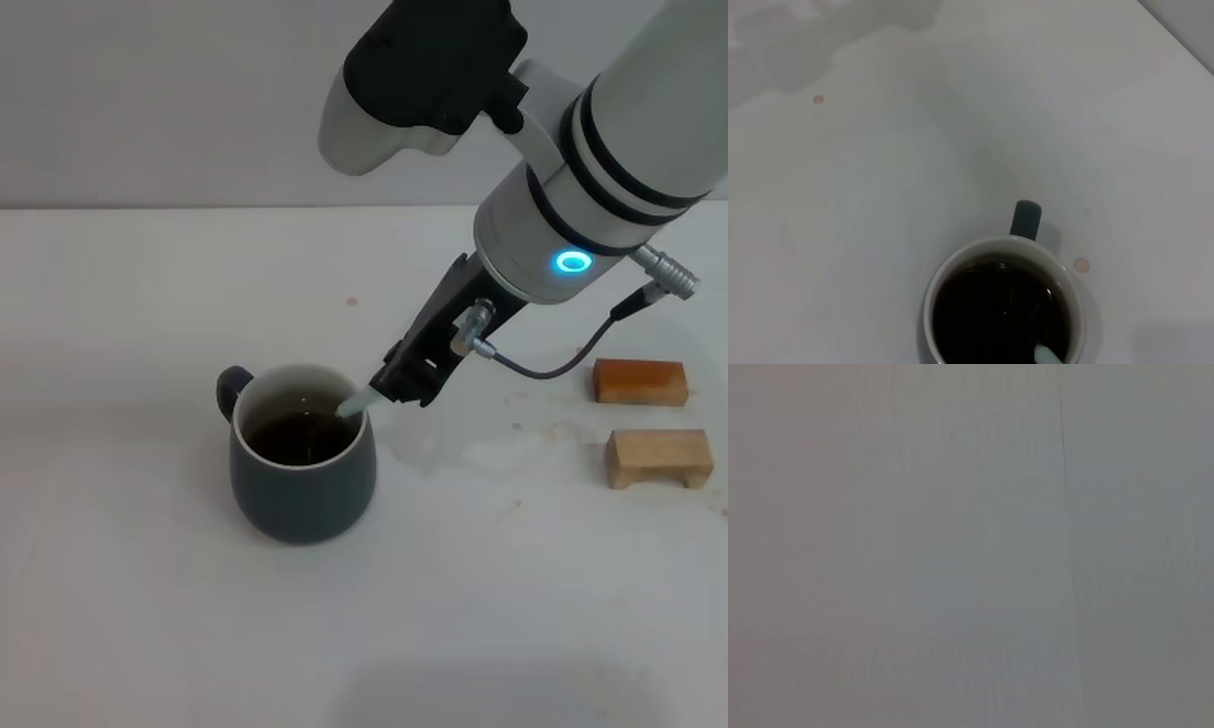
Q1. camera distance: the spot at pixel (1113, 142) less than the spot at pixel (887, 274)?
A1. no

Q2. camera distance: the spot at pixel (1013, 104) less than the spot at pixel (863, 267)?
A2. no

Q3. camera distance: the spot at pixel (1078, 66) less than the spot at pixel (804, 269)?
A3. no

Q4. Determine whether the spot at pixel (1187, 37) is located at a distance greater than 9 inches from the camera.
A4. yes

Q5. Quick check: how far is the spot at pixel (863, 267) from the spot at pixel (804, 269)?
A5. ~1.5 inches

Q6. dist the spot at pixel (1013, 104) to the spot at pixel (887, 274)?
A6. ~7.0 inches

